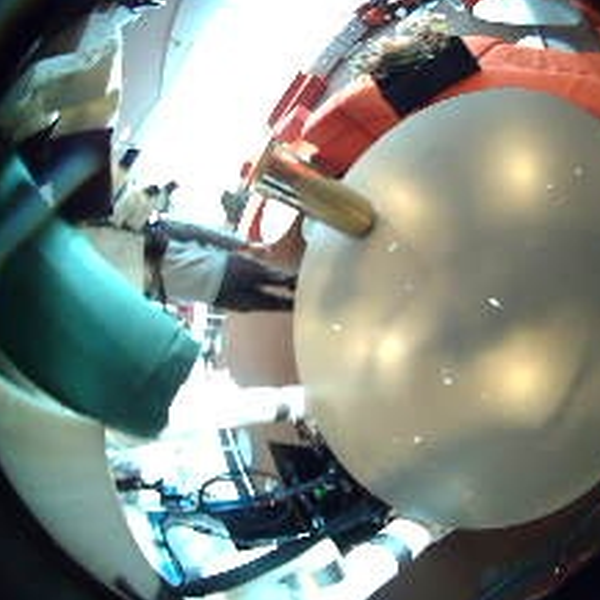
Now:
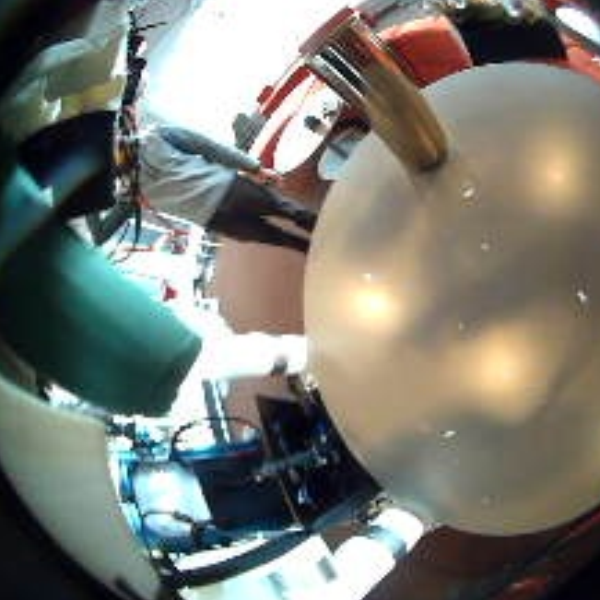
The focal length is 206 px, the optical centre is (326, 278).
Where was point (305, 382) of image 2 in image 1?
[310, 426]
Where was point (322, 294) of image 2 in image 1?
[308, 347]
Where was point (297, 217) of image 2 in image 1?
[288, 282]
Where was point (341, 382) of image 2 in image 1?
[333, 416]
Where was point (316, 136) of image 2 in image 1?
[293, 208]
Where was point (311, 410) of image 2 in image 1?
[321, 452]
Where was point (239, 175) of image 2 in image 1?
[230, 255]
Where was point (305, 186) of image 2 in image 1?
[291, 253]
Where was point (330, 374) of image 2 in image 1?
[324, 411]
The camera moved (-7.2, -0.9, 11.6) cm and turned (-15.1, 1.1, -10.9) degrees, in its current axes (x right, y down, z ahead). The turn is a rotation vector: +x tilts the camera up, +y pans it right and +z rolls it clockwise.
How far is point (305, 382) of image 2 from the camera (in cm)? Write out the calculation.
Same point in image 1: (310, 426)
Lens distortion: too large to triangulate
Depth by eye ≈ 55.7 cm
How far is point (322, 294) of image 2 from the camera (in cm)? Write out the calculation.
Same point in image 1: (308, 347)
Lens distortion: small
Without the rotation = (308, 347) rotated by (15.1, -1.1, 10.9) degrees = (298, 286)
Disparity in x = 298 - 322 = -24 px
Pixels from centre = 298 - 326 = -28 px
Depth = (focal length * move right - pixels from centre * move ahead) / disparity = (206 * (-7.2) - (-28) * 11.6) / (-24) = (-1483.2 - (-324.8)) / (-24) = -1158.4 / (-24) = 48.3 cm
